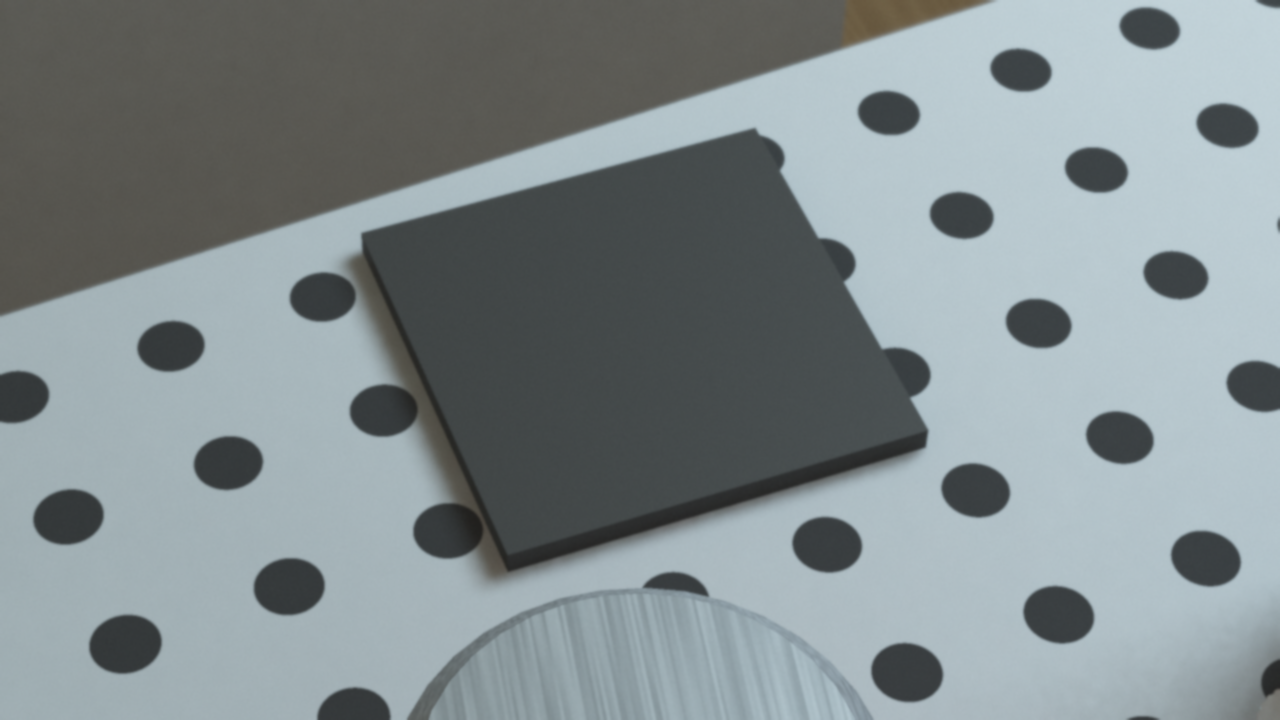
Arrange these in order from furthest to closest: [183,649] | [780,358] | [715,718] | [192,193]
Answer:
[192,193], [780,358], [183,649], [715,718]

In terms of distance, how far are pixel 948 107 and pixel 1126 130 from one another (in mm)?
39

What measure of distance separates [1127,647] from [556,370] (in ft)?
0.41

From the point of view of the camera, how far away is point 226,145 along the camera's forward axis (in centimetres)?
97.7

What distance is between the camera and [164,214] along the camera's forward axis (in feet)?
3.24

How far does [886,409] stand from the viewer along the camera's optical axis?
66.0 cm

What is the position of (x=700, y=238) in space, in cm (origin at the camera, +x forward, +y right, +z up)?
(68.8, 1.3, 2.5)

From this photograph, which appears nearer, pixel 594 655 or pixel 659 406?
pixel 594 655

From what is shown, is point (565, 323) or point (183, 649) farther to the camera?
point (565, 323)

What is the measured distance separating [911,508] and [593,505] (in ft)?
0.21

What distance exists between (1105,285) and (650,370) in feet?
0.33

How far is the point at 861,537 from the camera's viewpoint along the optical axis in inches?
25.45

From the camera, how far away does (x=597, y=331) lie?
2.202ft

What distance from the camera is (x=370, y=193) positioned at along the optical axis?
1021 mm

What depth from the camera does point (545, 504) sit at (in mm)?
642

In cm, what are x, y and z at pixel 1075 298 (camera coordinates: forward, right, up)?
(68.8, 9.1, 1.3)

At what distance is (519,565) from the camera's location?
63.8 centimetres
